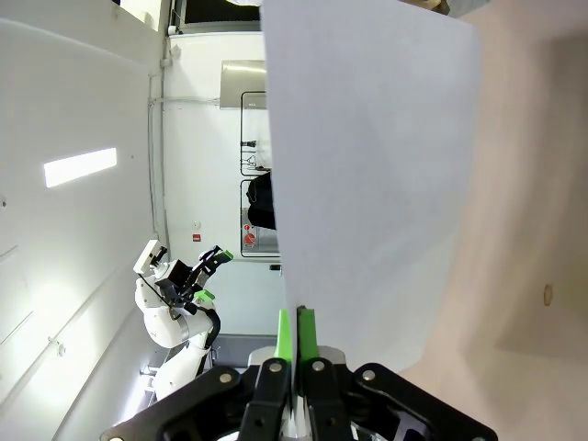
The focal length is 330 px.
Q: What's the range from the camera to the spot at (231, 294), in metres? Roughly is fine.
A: 4.80 m.
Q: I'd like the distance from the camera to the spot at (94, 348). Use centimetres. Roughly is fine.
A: 249 cm.
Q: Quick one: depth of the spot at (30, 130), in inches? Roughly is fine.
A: 64 in.
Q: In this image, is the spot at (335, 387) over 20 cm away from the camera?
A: No.
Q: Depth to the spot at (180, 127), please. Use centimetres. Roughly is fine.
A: 398 cm.
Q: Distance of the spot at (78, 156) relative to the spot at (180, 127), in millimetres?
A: 1852 mm.
